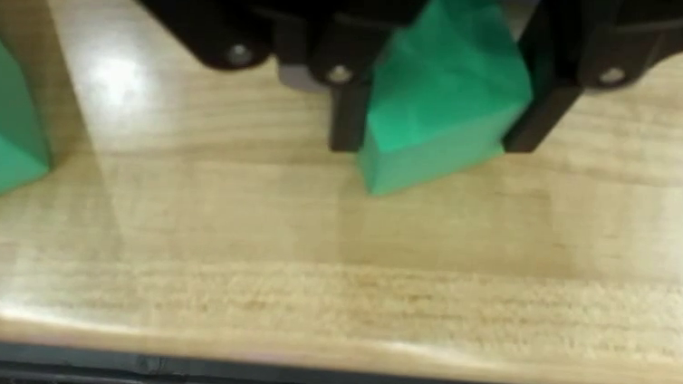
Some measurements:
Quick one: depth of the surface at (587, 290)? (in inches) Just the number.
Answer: 7.7
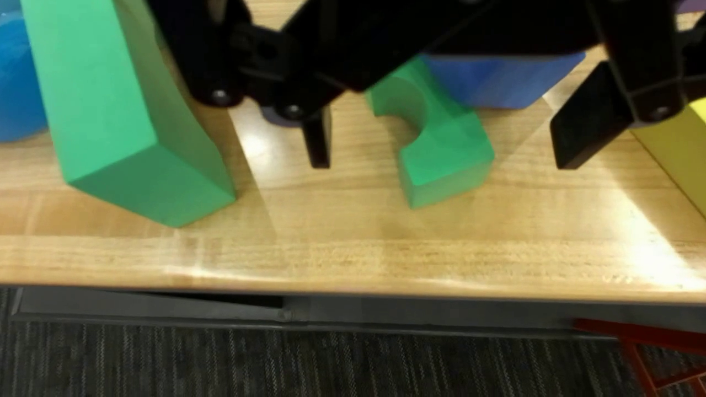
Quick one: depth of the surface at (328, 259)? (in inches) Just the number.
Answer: 9.4
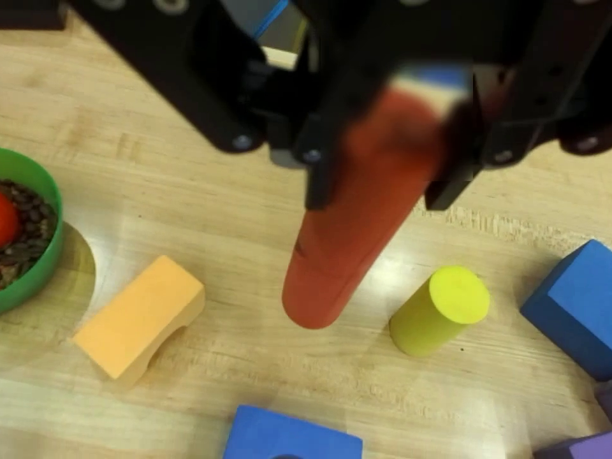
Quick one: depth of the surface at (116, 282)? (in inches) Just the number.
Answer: 14.1
